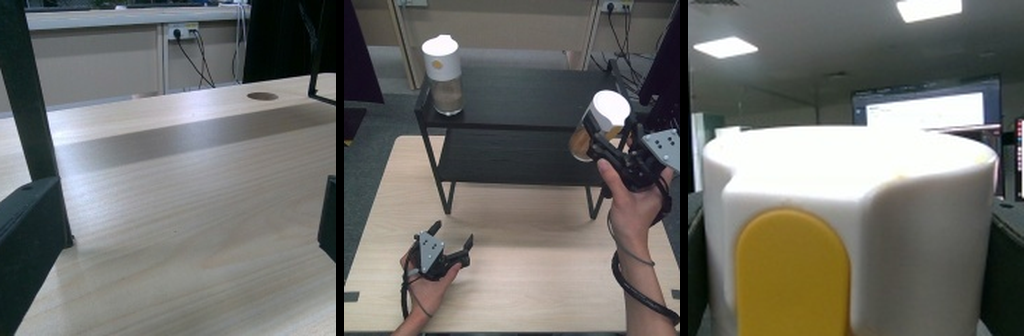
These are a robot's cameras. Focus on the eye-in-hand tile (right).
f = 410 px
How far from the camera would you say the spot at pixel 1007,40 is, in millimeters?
~4961 mm
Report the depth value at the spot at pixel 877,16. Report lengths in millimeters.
~4032 mm
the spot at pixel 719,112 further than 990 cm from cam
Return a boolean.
False
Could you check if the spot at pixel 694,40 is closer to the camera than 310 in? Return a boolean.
True
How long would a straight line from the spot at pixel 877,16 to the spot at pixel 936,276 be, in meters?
~4.223 m
